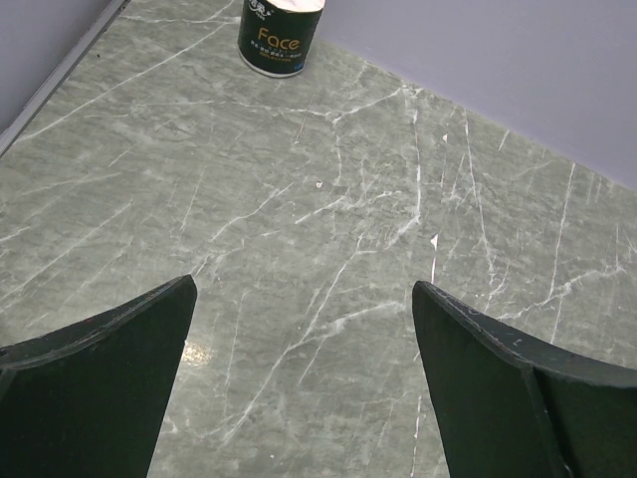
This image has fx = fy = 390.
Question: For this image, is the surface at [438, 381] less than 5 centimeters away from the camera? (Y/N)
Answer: N

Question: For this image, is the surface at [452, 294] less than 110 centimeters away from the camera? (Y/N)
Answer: Y

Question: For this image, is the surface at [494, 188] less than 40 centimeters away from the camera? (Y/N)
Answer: N

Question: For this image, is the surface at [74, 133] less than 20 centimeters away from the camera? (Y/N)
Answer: N

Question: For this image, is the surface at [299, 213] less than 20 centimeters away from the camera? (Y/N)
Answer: N

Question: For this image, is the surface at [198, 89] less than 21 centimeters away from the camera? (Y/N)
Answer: N

